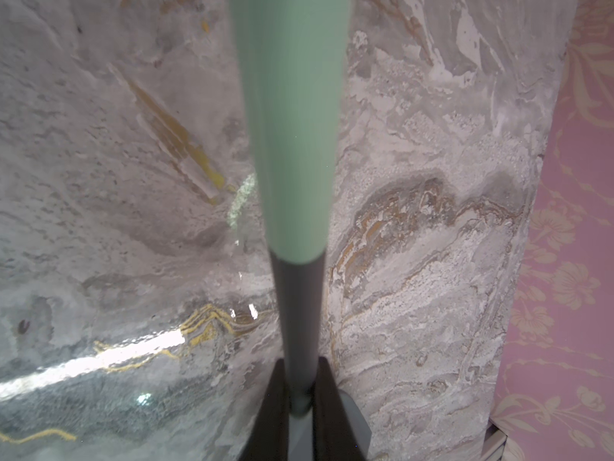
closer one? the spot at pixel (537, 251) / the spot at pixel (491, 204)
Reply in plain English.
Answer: The spot at pixel (491, 204), by the look of it.
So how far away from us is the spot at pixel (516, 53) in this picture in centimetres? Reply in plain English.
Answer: Roughly 19.8cm.
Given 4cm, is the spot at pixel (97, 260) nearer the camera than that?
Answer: No.
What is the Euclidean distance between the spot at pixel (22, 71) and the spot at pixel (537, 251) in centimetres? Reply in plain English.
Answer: ~46.3cm
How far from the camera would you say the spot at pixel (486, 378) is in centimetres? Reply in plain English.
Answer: Somewhere near 31.8cm.
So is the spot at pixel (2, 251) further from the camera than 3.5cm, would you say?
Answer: Yes.
